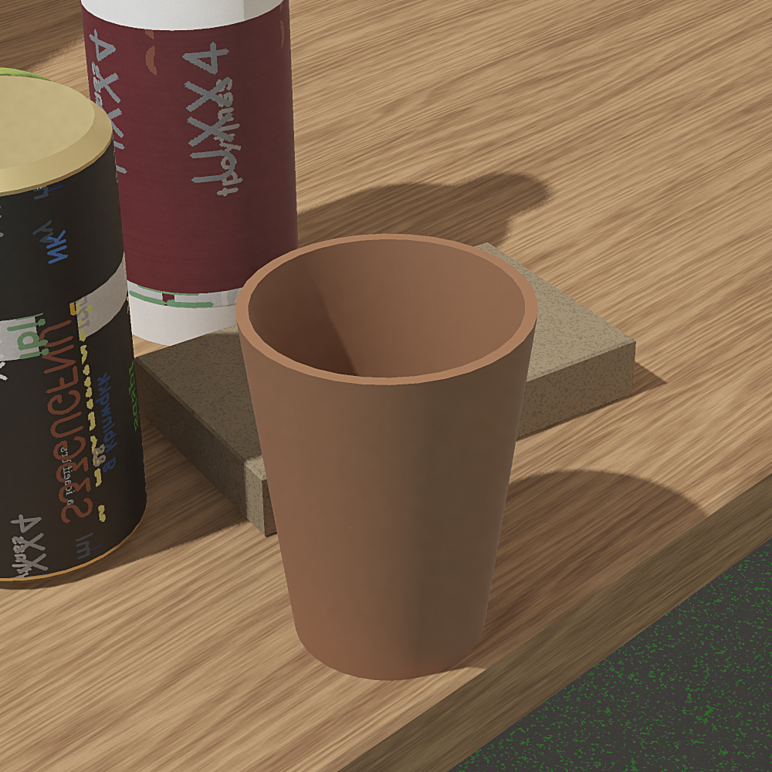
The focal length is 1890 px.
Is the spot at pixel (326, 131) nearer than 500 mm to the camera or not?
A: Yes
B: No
B
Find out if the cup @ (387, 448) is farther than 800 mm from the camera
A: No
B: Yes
A
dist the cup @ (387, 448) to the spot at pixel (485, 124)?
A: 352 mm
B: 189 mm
A
